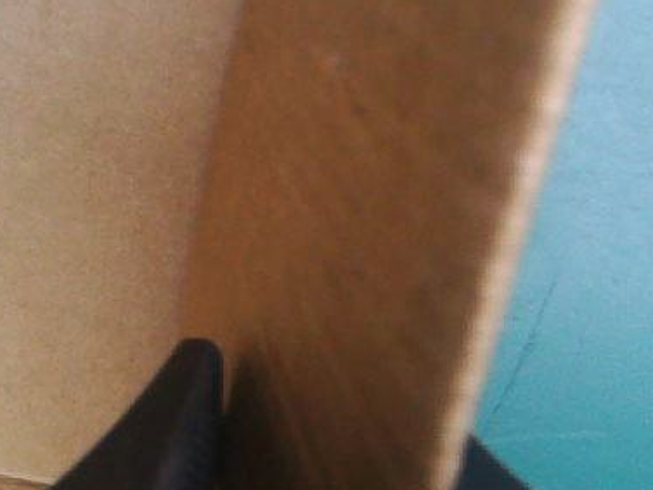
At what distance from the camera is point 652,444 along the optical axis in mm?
204

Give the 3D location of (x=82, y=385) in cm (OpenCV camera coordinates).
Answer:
(-5.4, 3.1, 19.1)

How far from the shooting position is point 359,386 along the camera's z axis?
0.09 metres

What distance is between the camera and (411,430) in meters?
0.08

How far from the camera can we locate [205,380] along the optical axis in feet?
0.35

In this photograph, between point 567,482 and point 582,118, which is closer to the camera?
point 582,118

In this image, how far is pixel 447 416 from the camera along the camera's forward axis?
74 mm

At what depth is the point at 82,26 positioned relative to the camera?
6.60 inches

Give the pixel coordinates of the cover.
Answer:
(394,132)

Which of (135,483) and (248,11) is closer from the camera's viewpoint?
(135,483)

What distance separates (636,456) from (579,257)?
5.0cm

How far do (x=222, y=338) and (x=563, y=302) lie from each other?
0.09 m

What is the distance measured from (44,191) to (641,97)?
12.6cm

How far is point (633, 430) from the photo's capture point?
202mm

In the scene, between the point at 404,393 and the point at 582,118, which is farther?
the point at 582,118

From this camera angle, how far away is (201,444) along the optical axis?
0.10m

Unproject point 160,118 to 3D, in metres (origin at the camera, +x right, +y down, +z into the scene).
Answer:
(-0.034, -0.026, 0.174)
